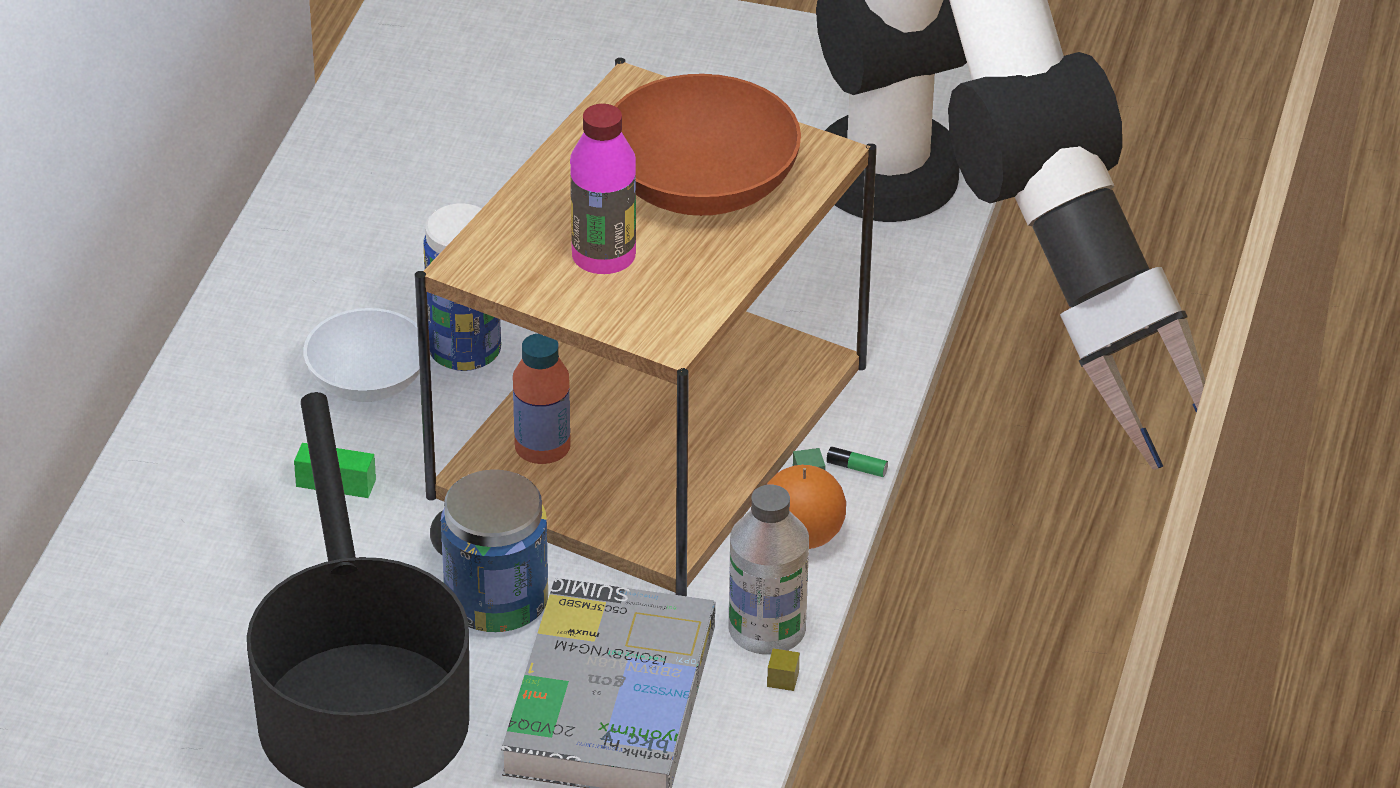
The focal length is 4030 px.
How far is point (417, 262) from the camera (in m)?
3.561
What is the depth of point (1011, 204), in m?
4.967
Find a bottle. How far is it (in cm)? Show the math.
Pixel: (541, 402)
Endpoints: (513, 398), (569, 398)
Size in the image = 569 - 513 = 56 px
True size ≈ 4.6 cm
Distance = focal length × true size / size in the image = 4030 × 4.6 / 56 = 331.0 cm
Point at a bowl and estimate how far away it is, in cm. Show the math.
Pixel: (364, 354)
Endpoints: (304, 358), (418, 352)
Size in the image = √((418 - 304)² + (358 - 352)²) = 114 px
True size ≈ 9.7 cm
Distance = focal length × true size / size in the image = 4030 × 9.7 / 114 = 342.9 cm
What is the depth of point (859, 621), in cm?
442.6
